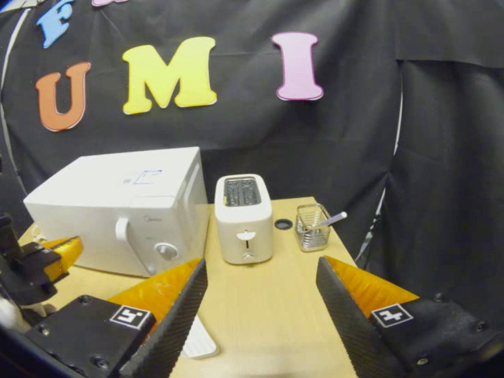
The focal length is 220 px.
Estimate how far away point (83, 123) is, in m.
0.646
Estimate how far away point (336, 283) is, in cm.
9.9
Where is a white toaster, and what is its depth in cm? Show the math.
Position in the image: (242, 204)
Opposite edges: (216, 221), (271, 216)
Apparent span = √((271 - 216)² + (221 - 216)²) = 55 px
Physical span ≈ 11.7 cm
Depth = focal length × physical span / apparent span = 220 × 11.7 / 55 = 46.8 cm
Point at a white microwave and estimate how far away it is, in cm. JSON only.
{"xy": [123, 199], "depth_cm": 34.2}
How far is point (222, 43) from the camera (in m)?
0.675
